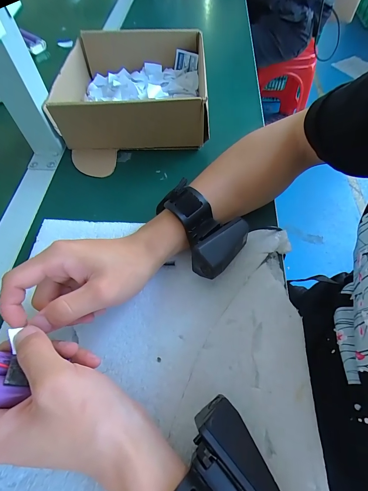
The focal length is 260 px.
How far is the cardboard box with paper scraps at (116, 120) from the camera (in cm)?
40.4
